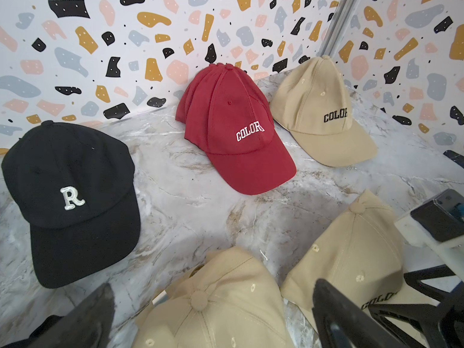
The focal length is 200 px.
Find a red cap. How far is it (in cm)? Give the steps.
Position in the image: (224, 113)
Opposite edges: (194, 78), (279, 185)
Span in the image = sqrt((279 - 194)^2 + (185 - 78)^2) = 137 px
Physical span ≈ 26.2 cm
Distance = focal length * physical span / span in the image = 200 * 26.2 / 137 = 38.2 cm
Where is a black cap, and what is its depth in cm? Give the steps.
Position in the image: (67, 167)
Opposite edges: (52, 122), (101, 269)
Span in the image = sqrt((101 - 52)^2 + (269 - 122)^2) = 155 px
Physical span ≈ 21.9 cm
Distance = focal length * physical span / span in the image = 200 * 21.9 / 155 = 28.3 cm
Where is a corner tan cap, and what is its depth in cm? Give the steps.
Position in the image: (311, 109)
Opposite edges: (293, 69), (342, 166)
Span in the image = sqrt((342 - 293)^2 + (166 - 69)^2) = 109 px
Physical span ≈ 23.6 cm
Distance = focal length * physical span / span in the image = 200 * 23.6 / 109 = 43.3 cm
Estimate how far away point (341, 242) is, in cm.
23.4
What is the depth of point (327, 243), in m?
0.238
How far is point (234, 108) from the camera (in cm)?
36.6
